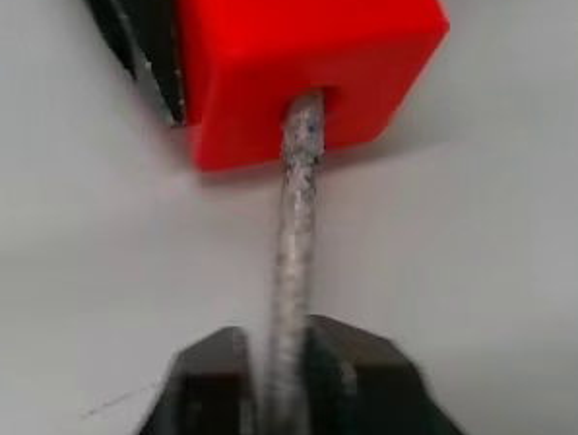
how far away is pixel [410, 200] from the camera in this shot Approx. 11.3 cm
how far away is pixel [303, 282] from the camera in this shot Approx. 10.0 cm
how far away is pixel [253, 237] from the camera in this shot Approx. 10.7 cm
